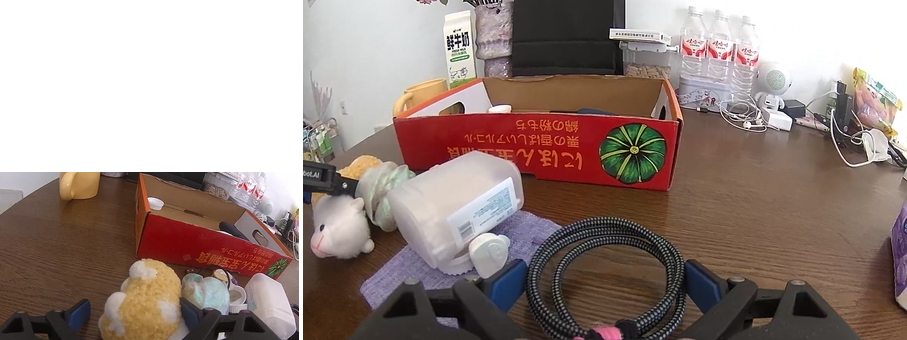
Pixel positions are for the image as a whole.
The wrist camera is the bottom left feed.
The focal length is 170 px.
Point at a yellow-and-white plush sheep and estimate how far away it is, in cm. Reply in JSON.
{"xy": [146, 308], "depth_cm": 11.0}
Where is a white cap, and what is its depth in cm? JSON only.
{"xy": [156, 203], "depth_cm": 36.7}
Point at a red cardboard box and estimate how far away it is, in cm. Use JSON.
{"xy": [202, 246], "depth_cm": 21.6}
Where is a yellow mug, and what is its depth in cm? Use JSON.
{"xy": [80, 180], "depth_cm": 31.5}
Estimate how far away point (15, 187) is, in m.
0.679
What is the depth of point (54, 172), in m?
0.626
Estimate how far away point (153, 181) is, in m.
0.367
